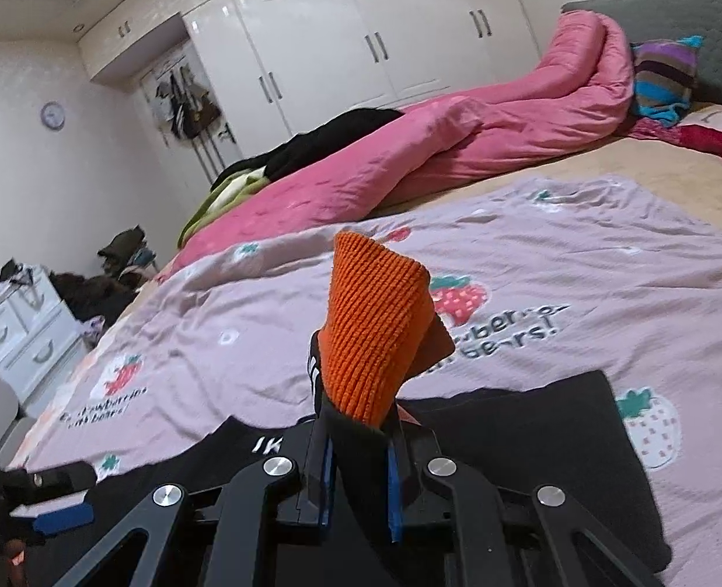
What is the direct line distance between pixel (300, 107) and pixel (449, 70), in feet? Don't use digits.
four feet
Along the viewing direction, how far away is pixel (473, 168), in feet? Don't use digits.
three feet
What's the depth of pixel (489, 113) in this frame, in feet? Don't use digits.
three feet
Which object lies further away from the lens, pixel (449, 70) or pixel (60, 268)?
pixel (449, 70)
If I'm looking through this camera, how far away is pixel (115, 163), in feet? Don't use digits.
seven feet
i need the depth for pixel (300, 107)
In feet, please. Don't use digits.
eight feet
